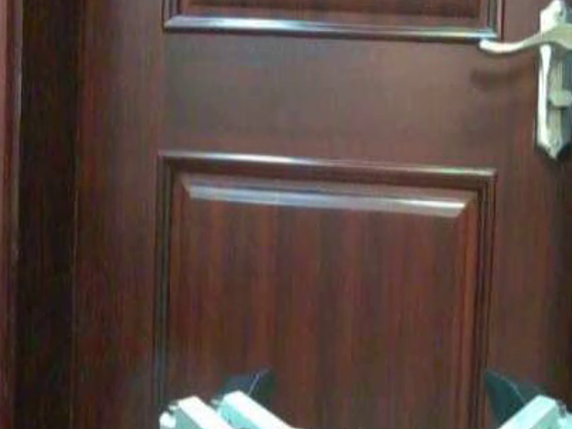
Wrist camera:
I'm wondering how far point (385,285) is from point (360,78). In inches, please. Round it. ~8 in
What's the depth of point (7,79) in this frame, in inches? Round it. ~23 in
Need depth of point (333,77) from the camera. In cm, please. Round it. ~61 cm
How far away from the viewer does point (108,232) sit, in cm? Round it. ~67 cm
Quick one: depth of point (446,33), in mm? ~574 mm
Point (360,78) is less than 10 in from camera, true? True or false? False
